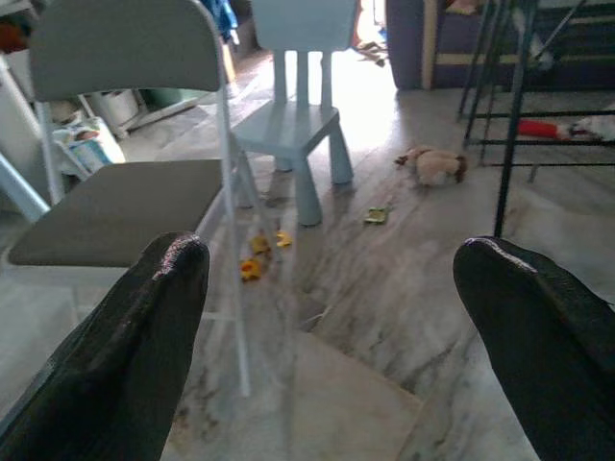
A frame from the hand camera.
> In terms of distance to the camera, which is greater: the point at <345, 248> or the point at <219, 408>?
The point at <345, 248>
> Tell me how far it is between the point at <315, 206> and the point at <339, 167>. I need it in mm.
205 mm
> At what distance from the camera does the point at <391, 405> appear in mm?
802 mm
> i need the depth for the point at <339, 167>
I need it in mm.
1329 mm
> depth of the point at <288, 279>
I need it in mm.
1085 mm
